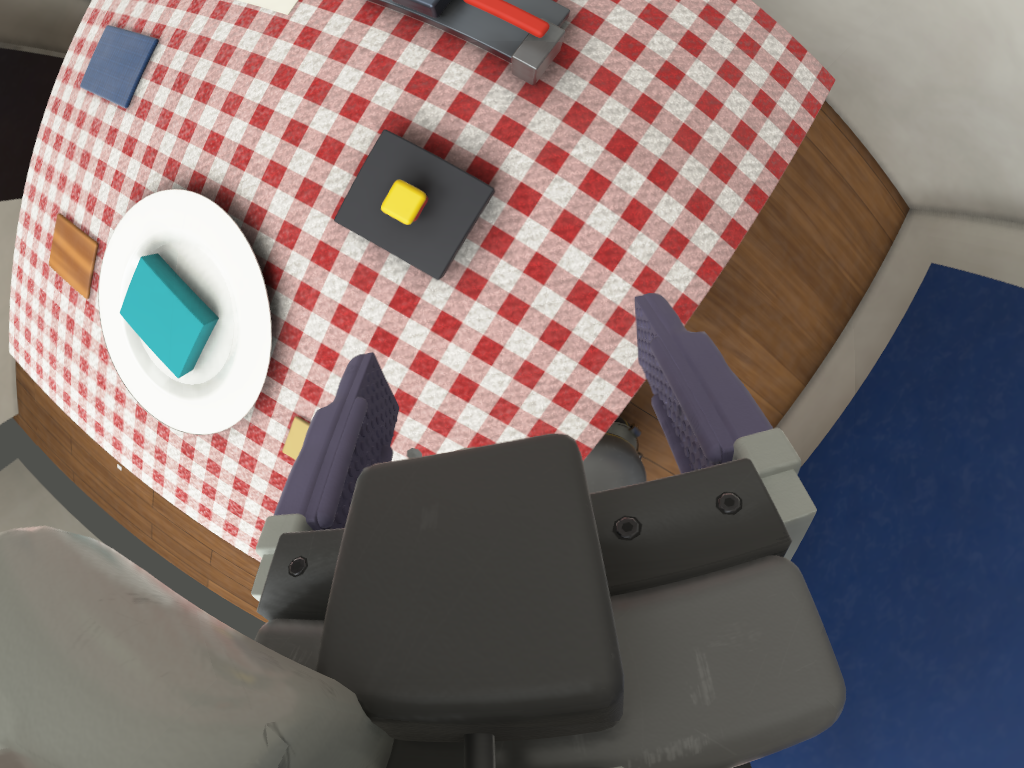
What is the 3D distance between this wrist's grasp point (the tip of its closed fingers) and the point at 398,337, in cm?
31.3

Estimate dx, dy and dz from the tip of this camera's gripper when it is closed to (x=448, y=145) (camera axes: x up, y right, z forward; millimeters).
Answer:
(219, -60, 217)

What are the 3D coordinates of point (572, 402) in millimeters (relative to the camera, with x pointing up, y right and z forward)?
(-20, 66, 471)

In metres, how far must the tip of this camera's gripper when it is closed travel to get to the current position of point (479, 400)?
0.316

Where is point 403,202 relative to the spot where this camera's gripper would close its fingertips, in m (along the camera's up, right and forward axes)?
(0.142, -0.090, 0.181)

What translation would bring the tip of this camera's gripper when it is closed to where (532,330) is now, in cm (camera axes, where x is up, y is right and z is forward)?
(4.4, 2.2, 28.5)

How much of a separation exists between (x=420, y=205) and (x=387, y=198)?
3.0 cm

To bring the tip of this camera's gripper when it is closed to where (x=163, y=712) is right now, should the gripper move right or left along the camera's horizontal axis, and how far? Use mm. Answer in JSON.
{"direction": "left", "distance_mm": 21}

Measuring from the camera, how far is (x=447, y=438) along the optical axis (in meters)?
0.488

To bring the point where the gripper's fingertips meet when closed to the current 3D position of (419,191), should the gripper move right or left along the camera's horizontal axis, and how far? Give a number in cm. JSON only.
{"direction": "left", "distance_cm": 7.6}

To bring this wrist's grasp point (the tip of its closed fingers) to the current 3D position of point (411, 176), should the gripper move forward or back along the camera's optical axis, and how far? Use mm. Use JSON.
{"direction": "forward", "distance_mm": 199}

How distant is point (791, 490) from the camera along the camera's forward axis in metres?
0.073

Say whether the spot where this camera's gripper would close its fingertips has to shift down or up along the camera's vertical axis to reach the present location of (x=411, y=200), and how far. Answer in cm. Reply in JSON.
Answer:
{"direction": "up", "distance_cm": 14.3}

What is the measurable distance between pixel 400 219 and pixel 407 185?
0.030 m

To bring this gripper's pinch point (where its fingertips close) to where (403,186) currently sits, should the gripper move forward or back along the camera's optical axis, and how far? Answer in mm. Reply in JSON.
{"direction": "forward", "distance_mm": 176}

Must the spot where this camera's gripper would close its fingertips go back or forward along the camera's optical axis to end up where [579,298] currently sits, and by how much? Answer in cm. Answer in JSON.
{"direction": "forward", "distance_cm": 27.3}

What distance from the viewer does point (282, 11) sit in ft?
1.002

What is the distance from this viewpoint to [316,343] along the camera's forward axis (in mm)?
447

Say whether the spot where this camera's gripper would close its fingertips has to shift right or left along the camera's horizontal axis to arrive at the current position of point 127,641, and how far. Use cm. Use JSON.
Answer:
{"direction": "left", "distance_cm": 2.7}
